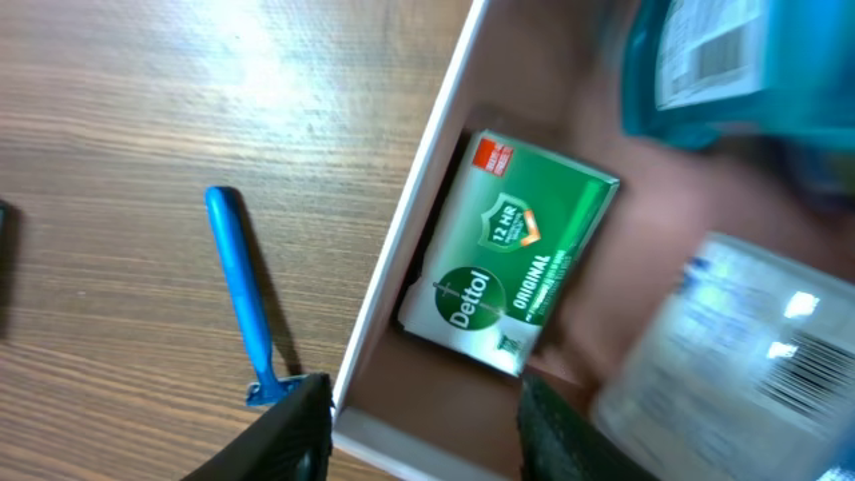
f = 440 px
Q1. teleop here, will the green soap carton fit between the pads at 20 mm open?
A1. No.

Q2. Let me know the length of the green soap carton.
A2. close to 84 mm

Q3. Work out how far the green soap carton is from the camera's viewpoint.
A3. 159 mm from the camera.

